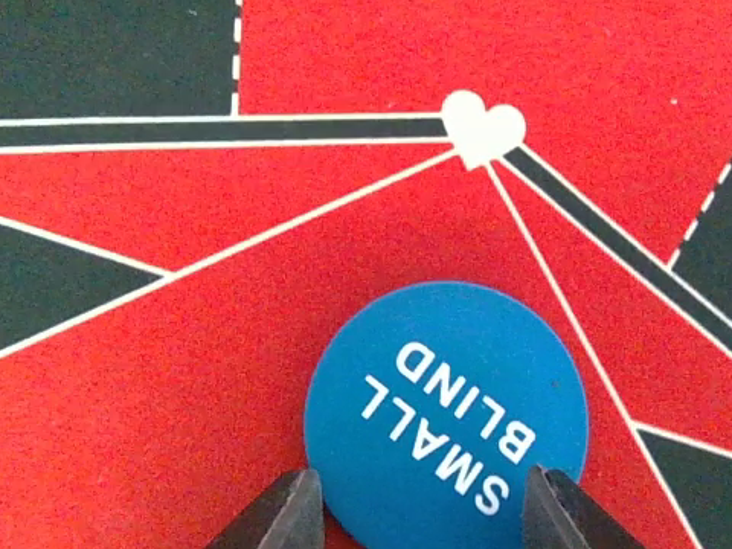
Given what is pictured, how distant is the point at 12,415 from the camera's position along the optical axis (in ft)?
0.32

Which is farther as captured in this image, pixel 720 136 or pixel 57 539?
pixel 720 136

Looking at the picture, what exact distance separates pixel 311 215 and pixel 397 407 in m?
0.04

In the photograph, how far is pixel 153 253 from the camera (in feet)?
0.34

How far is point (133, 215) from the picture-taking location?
0.10 metres

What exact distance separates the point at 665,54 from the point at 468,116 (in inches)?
1.83

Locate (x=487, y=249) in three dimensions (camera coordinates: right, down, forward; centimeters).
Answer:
(2.3, -0.5, 10.9)

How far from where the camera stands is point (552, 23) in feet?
0.39

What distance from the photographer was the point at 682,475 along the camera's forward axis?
0.339 feet

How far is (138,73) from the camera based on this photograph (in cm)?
11.0

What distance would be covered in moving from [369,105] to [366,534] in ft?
0.25

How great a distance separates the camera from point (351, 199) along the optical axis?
0.357ft

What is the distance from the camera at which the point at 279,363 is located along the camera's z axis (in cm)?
10.2

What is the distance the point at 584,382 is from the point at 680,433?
2.1 centimetres

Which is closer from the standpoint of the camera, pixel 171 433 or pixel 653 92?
pixel 171 433

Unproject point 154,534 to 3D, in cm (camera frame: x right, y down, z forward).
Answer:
(-3.3, 4.1, 9.5)

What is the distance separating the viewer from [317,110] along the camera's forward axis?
11.2 centimetres

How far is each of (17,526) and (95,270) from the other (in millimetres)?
41

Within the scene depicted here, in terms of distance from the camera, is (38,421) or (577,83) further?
(577,83)

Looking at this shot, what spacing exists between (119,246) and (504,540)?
0.265ft

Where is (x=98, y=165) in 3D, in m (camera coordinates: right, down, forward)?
(-0.046, -0.019, 0.106)
